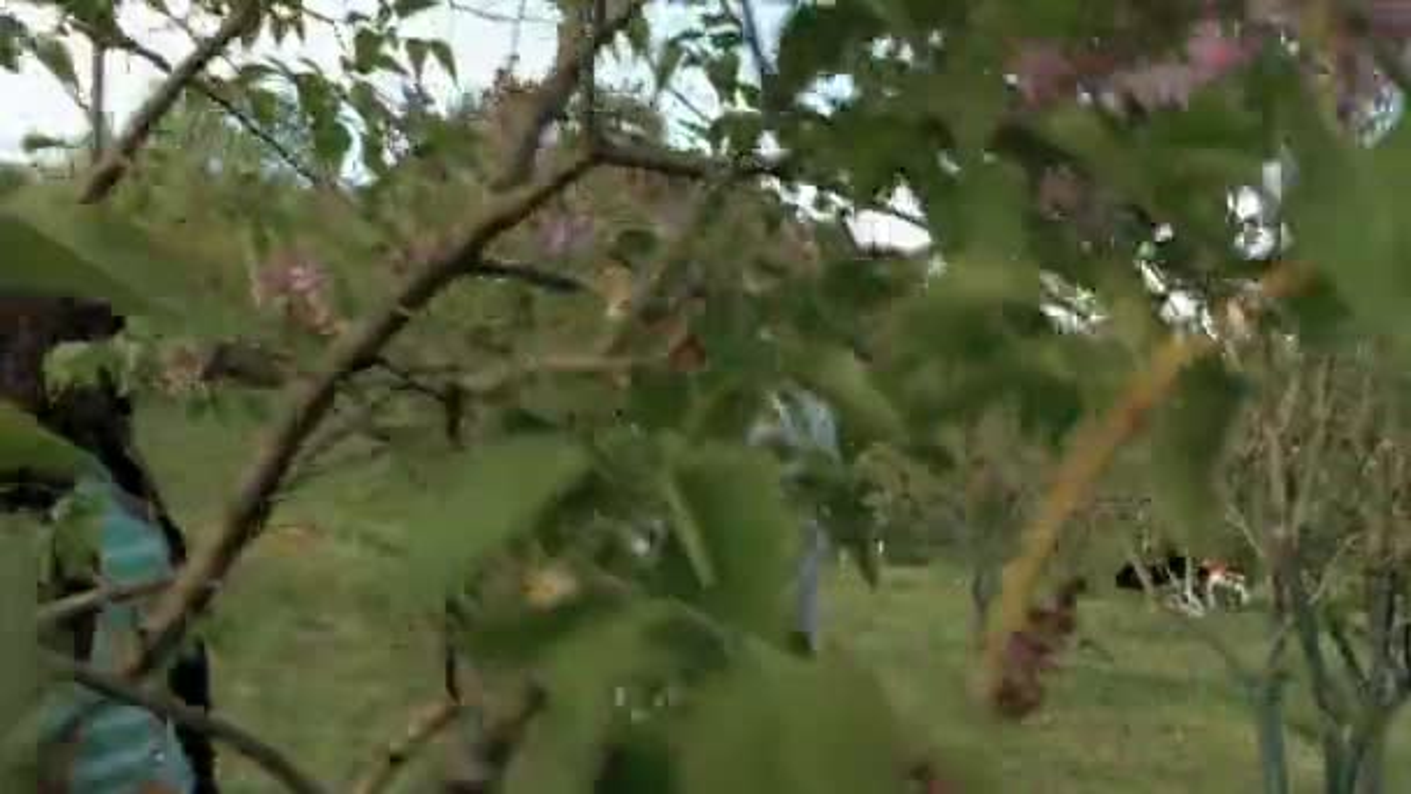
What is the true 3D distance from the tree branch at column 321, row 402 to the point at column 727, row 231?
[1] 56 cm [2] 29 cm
1
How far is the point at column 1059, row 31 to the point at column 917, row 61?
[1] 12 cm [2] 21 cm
2
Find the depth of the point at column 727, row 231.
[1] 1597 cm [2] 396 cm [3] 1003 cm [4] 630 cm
2
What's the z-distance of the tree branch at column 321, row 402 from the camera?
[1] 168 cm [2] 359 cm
2
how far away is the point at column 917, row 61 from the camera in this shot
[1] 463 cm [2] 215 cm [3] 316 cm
3
